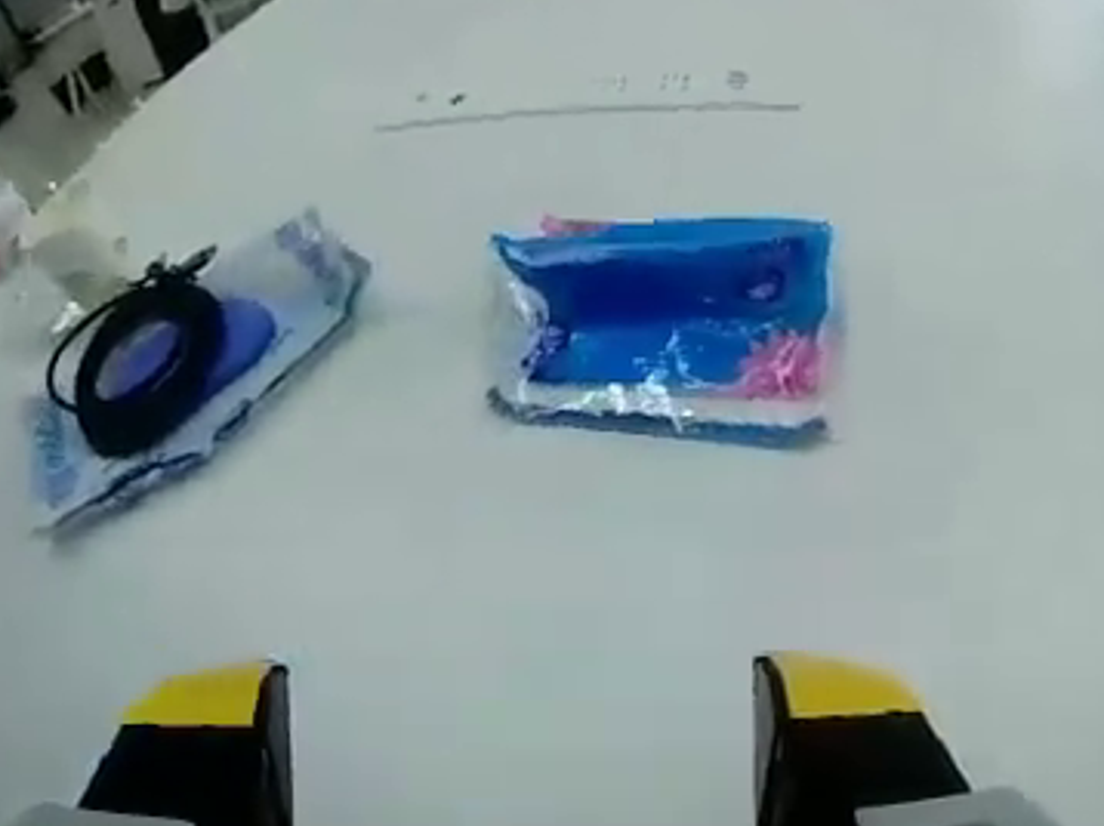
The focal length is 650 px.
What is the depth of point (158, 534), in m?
0.254
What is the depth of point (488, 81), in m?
0.450
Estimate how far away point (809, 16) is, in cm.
43.5
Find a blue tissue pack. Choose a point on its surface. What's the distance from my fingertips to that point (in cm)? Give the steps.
Where the fingertips would meet: at (569, 660), depth ~ 12.8 cm
Blue tissue pack: at (670, 322), depth ~ 24.7 cm
Ahead = object depth - fingertip depth = 24.7 - 12.8 = 11.9 cm
Right of the fingertips ~ 4.9 cm
Down from the fingertips ~ -8.4 cm
Total distance = sqrt(ahead**2 + right**2 + down**2) = sqrt(11.9**2 + 4.9**2 + (-8.4)**2) = 15.4 cm
